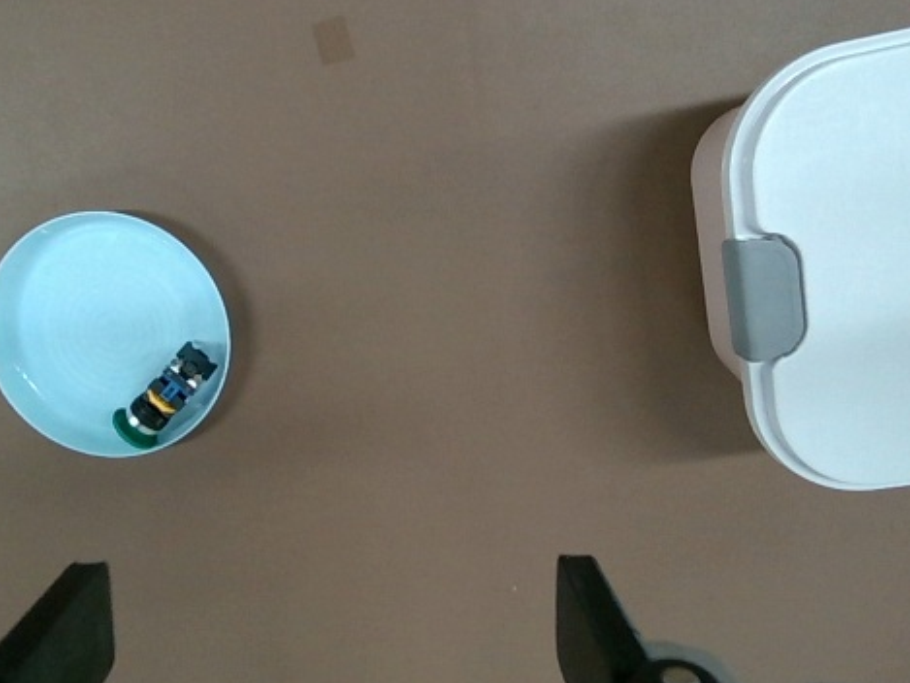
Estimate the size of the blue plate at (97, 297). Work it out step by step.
Physical size ≈ 18.7 cm
Opposite edges: (16, 243), (195, 423)
Apparent size = √((195 - 16)² + (423 - 243)²) = 254 px
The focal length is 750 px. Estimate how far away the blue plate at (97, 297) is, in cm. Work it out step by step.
Depth = focal length × physical size / apparent size = 750 × 18.7 / 254 = 55.2 cm
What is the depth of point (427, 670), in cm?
60.7
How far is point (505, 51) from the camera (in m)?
0.520
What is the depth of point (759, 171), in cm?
37.6
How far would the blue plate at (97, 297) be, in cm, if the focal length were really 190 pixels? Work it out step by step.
Depth = focal length × physical size / apparent size = 190 × 18.7 / 254 = 14.0 cm
